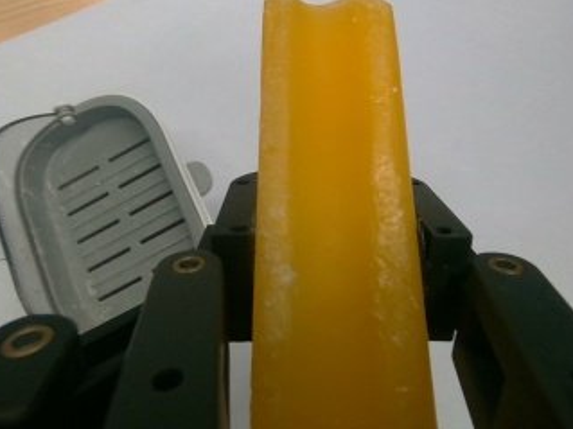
Can you tell how far the yellow-orange sponge block at x=336, y=221 is from the camera?
Answer:
0.077 metres
Is the surface at x=203, y=223 farther from the camera than the surface at x=261, y=410, or is it the other way around?
Answer:
the surface at x=203, y=223
Is it the surface at x=246, y=225 or the surface at x=554, y=31 that's closer to the camera?
Answer:
the surface at x=246, y=225
Which is nearest the camera out of the surface at x=487, y=212 and the surface at x=63, y=149?
Answer:
the surface at x=63, y=149
What depth would a depth sensor at the camera report for the surface at x=133, y=72?
Answer:
0.265 metres
